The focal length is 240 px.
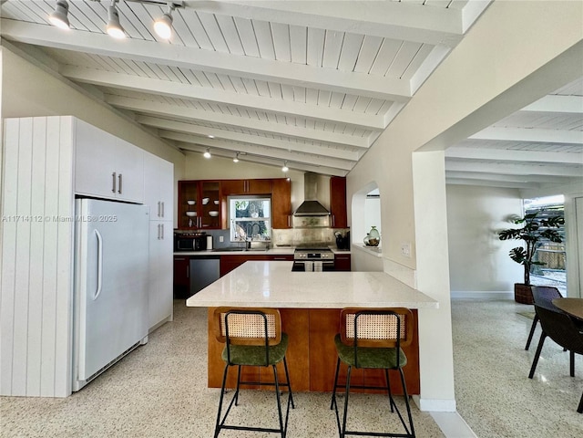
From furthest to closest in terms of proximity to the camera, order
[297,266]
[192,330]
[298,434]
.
[297,266] → [192,330] → [298,434]

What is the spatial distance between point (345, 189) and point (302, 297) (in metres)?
3.59

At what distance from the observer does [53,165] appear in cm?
196

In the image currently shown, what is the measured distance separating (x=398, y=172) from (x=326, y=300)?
1325 millimetres

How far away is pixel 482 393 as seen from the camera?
201 cm

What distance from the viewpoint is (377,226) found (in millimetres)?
5156

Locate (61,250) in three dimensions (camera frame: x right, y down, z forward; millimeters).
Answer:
(-1913, 261, 1960)

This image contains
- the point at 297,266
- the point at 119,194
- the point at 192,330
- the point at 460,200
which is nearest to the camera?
the point at 119,194

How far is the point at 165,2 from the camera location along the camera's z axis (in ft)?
4.46

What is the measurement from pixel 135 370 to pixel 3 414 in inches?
32.5

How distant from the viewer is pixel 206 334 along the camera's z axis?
3.12m

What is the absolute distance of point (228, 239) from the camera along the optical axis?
5223 millimetres

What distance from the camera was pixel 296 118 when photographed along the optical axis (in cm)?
276

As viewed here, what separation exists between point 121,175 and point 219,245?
2.92 metres

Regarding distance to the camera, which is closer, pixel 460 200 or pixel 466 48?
pixel 466 48

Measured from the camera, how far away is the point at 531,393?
1.99 metres

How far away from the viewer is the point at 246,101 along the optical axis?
2.47m

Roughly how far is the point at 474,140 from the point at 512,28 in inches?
63.0

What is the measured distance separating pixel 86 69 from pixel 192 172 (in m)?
2.82

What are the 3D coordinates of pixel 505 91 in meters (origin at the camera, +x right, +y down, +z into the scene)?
(0.92, -0.55, 1.02)

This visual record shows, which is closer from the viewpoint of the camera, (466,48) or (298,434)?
(466,48)

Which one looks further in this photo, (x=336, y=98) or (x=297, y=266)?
(x=297, y=266)

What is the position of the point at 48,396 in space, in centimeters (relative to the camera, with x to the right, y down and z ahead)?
(-198, 144, 192)
